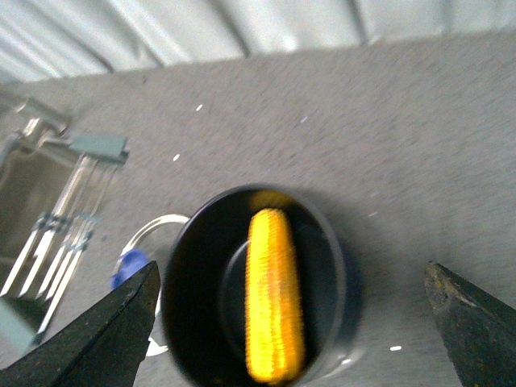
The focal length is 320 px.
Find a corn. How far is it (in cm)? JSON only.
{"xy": [275, 344], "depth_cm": 25.7}
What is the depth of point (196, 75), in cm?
52.0
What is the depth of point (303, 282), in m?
0.310
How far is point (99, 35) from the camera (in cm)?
57.6
